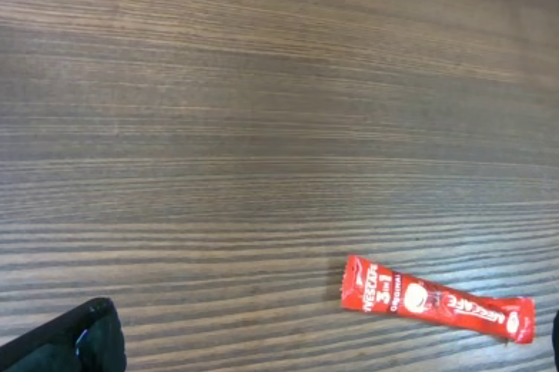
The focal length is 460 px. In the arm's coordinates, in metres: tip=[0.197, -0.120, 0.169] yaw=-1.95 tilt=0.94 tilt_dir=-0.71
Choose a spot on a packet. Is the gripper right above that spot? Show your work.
Packet: at (381, 291)
Spot straight below the gripper: (204, 345)
Offset right in the picture ≈ 0.103 m
Offset up in the picture ≈ 0.035 m
Picture right, in the arm's axes = (cos(yaw), sin(yaw)) = (cos(-1.95), sin(-1.95)) = (-0.370, -0.929)
Picture up, in the arm's axes = (-sin(yaw), cos(yaw)) = (0.929, -0.370)
Move = offset right × picture right + offset up × picture up = 0.103 × (-0.370, -0.929) + 0.035 × (0.929, -0.370) = (-0.006, -0.109) m
New position = tip + move = (0.197, -0.120) + (-0.006, -0.109) = (0.191, -0.229) m
Distance to move = √((-0.006)² + (-0.109)²) = 0.109 m
Lined up (within 0.02 m)? 0.109 ≥ 0.02, so no
